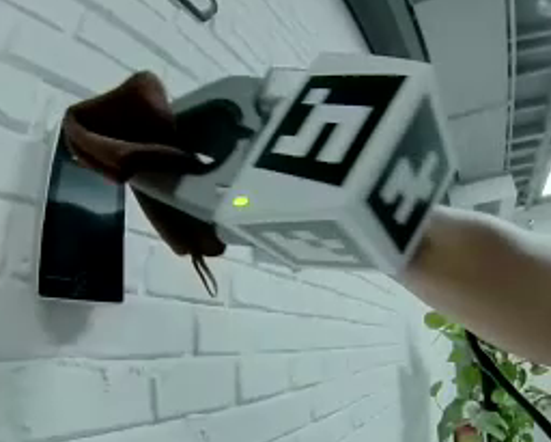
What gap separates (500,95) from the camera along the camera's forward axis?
232.8 cm

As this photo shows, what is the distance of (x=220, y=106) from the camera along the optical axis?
21.2cm

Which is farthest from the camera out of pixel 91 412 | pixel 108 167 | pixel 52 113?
pixel 52 113

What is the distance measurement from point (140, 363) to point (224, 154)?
212mm

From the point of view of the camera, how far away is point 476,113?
2.56 m

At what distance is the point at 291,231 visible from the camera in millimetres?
130

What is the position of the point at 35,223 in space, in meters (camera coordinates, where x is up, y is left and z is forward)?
(0.009, 0.197, 0.247)

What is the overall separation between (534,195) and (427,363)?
4.26 metres

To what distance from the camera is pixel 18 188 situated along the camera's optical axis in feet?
0.80

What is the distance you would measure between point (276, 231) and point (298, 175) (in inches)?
0.98

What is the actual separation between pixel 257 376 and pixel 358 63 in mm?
393

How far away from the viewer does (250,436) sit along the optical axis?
35.8 cm

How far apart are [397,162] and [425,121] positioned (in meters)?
0.02

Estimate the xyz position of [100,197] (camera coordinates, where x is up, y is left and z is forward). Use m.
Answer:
(0.026, 0.151, 0.277)

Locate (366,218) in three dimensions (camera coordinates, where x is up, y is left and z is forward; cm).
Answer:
(0.2, -3.2, 11.3)

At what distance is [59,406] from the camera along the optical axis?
0.674 feet

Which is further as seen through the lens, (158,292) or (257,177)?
(158,292)

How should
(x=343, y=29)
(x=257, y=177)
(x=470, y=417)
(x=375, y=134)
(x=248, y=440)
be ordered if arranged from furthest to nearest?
1. (x=343, y=29)
2. (x=470, y=417)
3. (x=248, y=440)
4. (x=257, y=177)
5. (x=375, y=134)

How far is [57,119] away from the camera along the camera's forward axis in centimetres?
29.0

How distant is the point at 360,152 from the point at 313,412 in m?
0.52

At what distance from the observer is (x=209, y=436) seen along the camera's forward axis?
30.9cm

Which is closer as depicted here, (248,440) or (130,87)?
(130,87)

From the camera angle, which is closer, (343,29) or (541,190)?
(343,29)
